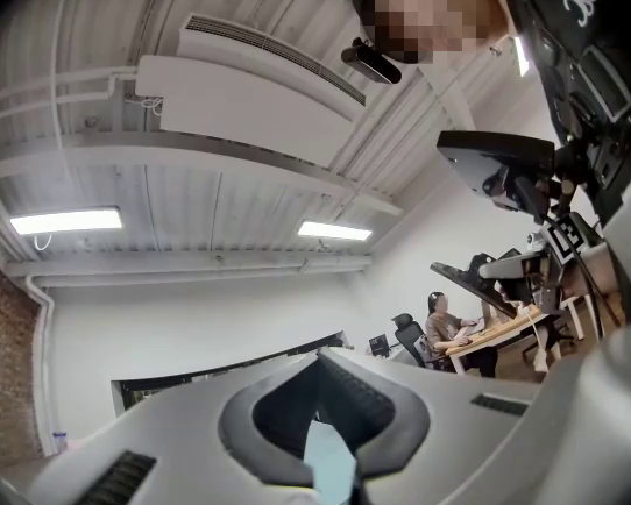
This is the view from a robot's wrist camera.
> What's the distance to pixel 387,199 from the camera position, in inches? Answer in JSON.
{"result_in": 100.8}
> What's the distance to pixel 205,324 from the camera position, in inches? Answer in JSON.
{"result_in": 73.9}
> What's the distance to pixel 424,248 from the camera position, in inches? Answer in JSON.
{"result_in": 99.6}
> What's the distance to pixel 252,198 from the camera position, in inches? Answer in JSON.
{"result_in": 73.1}
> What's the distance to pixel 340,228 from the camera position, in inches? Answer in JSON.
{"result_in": 78.8}
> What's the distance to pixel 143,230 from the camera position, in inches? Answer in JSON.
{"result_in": 58.3}
